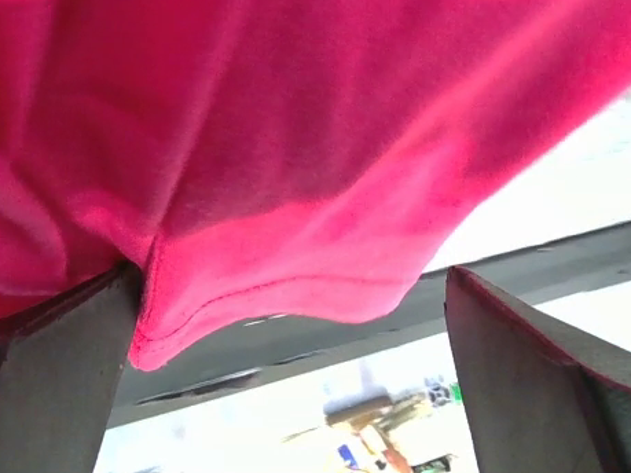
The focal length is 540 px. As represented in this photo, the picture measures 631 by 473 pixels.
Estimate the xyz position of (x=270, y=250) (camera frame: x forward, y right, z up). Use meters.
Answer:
(0.141, -0.012, -0.004)

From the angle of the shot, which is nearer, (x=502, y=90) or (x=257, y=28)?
(x=257, y=28)

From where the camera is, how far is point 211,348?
0.236 m

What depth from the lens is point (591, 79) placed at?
0.404 ft

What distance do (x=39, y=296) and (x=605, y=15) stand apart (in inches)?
5.67

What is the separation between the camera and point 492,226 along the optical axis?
0.681 ft

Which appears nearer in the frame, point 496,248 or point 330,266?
point 330,266

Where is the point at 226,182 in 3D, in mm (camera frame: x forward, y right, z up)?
(119, -20, 12)

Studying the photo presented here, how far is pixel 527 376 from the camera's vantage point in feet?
0.306

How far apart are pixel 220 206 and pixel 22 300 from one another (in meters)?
0.055

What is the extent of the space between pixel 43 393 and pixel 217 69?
6.7cm

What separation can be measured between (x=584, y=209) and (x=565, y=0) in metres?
0.141

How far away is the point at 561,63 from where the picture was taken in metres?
0.120

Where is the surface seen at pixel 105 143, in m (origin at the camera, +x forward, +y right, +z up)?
(0.103, -0.041, 0.018)

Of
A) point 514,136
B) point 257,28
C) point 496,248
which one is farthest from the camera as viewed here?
point 496,248

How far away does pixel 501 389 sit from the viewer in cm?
10.6

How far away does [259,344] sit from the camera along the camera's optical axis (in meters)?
0.250

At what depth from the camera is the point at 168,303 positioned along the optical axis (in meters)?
0.145

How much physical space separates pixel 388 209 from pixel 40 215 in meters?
0.087

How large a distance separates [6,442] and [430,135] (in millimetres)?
105

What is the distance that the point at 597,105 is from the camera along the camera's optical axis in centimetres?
13.0

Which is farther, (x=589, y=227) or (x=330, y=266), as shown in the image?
(x=589, y=227)

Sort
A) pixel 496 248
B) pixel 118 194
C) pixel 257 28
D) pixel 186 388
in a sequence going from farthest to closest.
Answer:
pixel 186 388 → pixel 496 248 → pixel 118 194 → pixel 257 28
